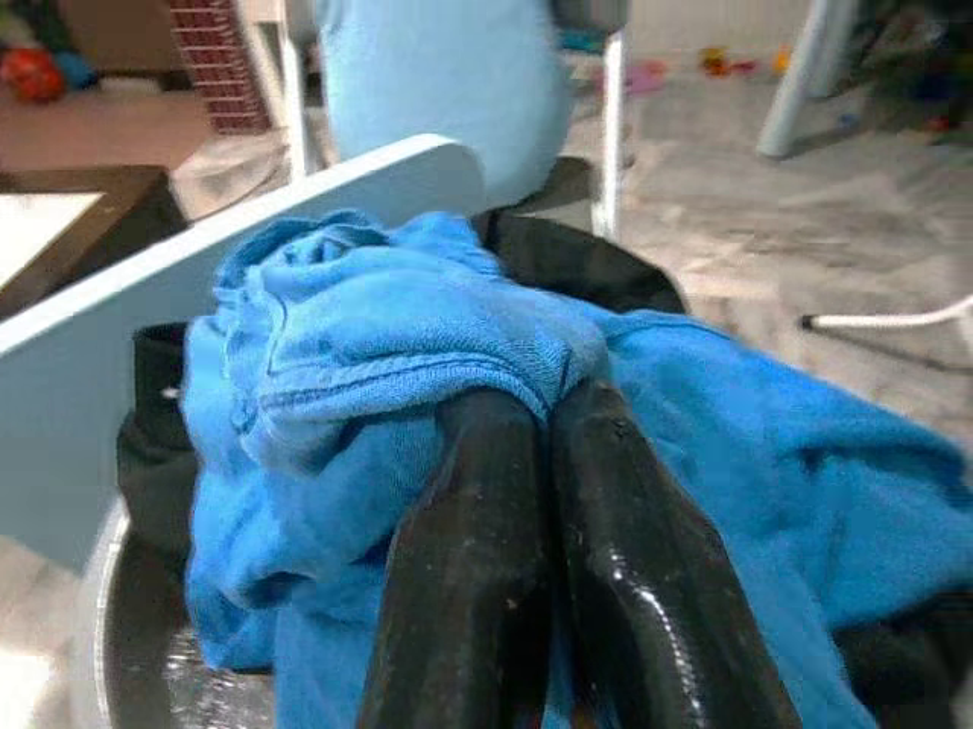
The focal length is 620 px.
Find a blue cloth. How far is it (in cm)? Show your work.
Position in the image: (467, 72)
Opposite edges: (327, 104), (570, 104)
Size in the image = 570 − 327 = 243 px
Real size ≈ 29.3 cm
Depth = focal length × real size ÷ size in the image = 620 × 29.3 ÷ 243 = 74.8 cm
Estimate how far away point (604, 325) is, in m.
0.231
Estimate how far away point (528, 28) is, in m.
0.695
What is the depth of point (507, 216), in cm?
39.9
